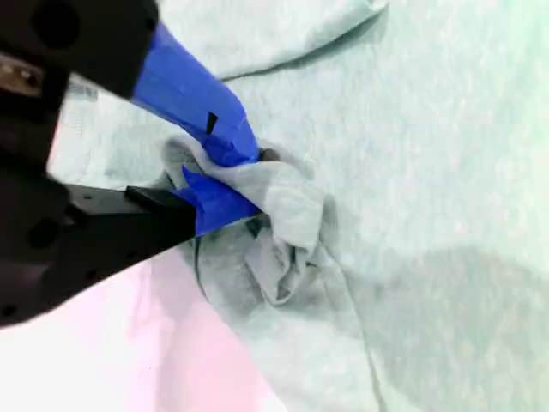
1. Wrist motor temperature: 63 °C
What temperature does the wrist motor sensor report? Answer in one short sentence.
The wrist motor sensor reports 63 °C.
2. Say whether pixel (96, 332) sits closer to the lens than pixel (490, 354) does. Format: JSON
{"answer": false}
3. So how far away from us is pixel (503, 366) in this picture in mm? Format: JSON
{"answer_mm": 106}
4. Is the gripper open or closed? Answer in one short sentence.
The gripper is closed on a fold of fabric.
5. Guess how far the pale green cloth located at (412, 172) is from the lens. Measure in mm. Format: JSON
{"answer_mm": 123}
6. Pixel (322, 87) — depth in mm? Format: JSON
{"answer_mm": 141}
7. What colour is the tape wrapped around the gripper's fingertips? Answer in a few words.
Bright blue
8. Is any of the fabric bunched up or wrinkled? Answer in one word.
Yes
